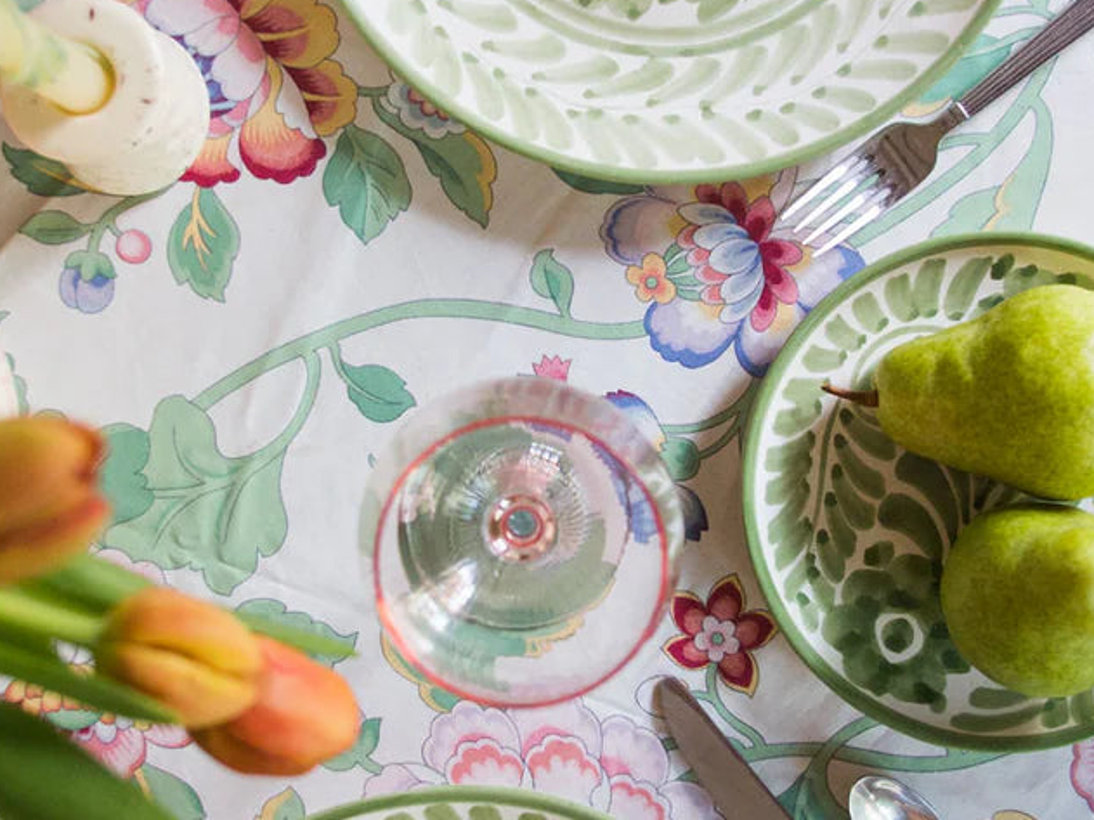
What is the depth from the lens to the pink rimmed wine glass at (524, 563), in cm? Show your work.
Opposite edges: (520, 377), (520, 709)
True span across the line of sight: about 15.0 cm
Span in pixels = 709 - 377 = 332 px
Focal length: about 1600 px
Distance from the camera = focal length * true span / span in pixels = 1600 * 15.0 / 332 = 72.3 cm
